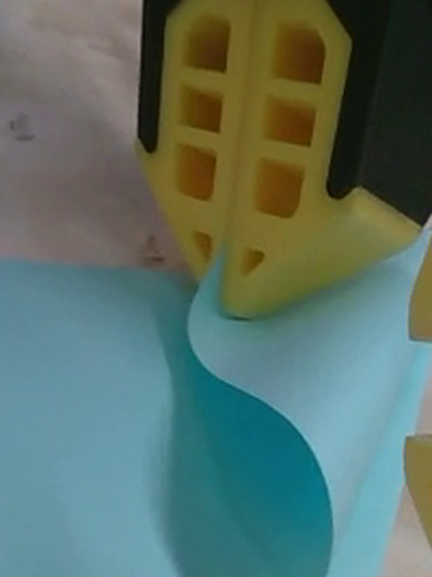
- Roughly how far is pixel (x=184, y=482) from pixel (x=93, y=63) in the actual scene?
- ~16.9 cm
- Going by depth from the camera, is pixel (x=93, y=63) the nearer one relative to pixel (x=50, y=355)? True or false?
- false
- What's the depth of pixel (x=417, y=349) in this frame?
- Close to 17.7 cm.
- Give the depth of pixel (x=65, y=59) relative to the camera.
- The depth is 26.3 cm.
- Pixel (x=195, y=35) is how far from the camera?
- The camera is 15.8 cm from pixel (x=195, y=35).
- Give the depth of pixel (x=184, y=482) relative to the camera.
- The depth is 13.7 cm.
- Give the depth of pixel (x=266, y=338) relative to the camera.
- The camera is 15.8 cm from pixel (x=266, y=338).
